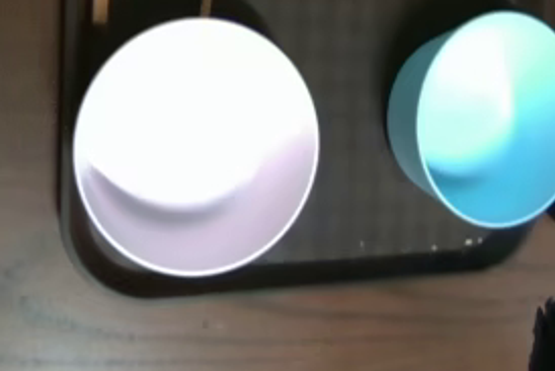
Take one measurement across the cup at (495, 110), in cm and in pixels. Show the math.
True size ≈ 11.4 cm
Edge pixels: (432, 194), (554, 34)
Apparent size = √((554 - 432)² + (194 - 34)²) = 201 px
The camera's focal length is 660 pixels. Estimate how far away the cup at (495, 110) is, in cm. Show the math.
Depth = focal length × true size / apparent size = 660 × 11.4 / 201 = 37.4 cm
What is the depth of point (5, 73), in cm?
32.2
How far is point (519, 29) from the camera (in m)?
0.372
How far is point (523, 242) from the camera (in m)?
0.427
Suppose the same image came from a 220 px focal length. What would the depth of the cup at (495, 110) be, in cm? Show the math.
Depth = focal length × true size / apparent size = 220 × 11.4 / 201 = 12.5 cm
